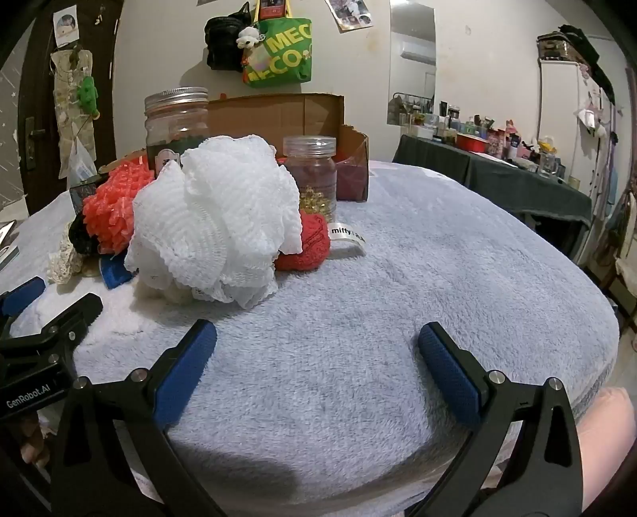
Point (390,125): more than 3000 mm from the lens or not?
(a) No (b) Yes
a

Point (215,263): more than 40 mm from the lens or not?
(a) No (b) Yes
b

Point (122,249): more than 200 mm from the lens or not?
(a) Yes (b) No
b

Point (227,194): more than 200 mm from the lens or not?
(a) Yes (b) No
b

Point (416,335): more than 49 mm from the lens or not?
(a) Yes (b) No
a

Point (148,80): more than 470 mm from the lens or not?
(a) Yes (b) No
a

